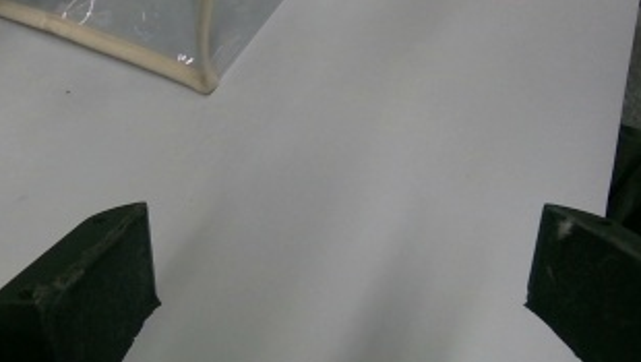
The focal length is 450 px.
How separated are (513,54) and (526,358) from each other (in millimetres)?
178

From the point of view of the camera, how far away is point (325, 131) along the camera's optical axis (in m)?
0.241

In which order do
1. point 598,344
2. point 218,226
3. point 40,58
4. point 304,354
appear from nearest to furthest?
point 598,344 → point 304,354 → point 218,226 → point 40,58

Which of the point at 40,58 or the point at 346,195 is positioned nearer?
the point at 346,195

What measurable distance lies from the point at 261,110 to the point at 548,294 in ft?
0.602

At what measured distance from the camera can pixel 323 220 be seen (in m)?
0.213

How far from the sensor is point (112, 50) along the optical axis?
10.24 inches

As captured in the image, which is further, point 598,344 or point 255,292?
point 255,292

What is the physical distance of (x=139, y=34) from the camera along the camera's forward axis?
27.0 centimetres

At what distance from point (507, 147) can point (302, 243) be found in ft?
0.396

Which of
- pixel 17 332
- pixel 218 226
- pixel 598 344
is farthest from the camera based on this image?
pixel 218 226

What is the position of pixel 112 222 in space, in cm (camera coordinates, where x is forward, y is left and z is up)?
(8.4, 4.0, -0.8)

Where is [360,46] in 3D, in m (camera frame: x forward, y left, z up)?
(0.275, -0.024, 0.081)

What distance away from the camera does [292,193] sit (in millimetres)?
220

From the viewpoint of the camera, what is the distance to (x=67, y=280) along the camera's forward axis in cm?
6.4

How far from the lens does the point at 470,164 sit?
0.768 ft

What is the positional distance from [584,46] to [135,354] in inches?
11.87

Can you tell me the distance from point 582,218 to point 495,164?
6.14 inches

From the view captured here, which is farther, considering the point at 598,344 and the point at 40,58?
the point at 40,58

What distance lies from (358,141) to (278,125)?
44mm

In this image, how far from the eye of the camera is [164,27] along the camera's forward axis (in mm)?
274

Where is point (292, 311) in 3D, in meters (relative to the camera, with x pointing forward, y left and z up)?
(0.190, 0.012, -0.056)

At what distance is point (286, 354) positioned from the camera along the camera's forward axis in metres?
0.180
